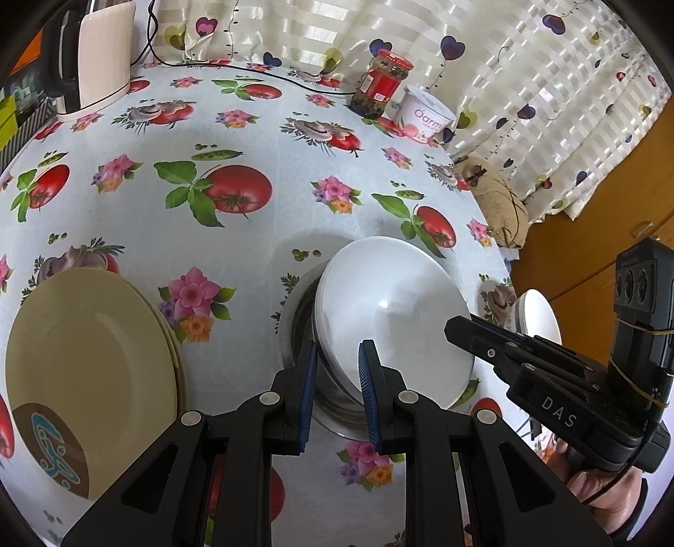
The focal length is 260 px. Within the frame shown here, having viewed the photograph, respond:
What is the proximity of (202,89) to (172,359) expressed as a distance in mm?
400

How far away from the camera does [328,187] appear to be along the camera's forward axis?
26.9 cm

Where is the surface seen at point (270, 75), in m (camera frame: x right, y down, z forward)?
(-0.125, -0.400, 0.371)

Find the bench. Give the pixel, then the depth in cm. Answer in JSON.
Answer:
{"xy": [253, 139], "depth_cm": 26.2}

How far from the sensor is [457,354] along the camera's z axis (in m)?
0.156

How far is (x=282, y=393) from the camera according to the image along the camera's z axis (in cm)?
8.3

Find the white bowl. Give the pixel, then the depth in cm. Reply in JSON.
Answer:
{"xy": [392, 312], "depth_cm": 18.2}

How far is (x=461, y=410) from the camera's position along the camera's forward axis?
20.9 centimetres

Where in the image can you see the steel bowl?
(301, 333)

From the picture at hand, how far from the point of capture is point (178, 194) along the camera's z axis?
19.5 cm

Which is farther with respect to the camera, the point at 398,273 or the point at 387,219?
the point at 387,219

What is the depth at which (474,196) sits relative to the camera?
0.579m

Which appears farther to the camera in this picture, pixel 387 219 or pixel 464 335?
pixel 387 219

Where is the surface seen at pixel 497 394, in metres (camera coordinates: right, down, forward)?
(0.187, 0.129, 0.235)

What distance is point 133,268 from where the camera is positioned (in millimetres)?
154

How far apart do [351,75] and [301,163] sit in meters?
0.354

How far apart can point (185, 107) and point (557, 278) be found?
115.1cm

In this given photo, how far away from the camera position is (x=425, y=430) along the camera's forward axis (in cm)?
6.2

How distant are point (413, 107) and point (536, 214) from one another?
66.6 centimetres
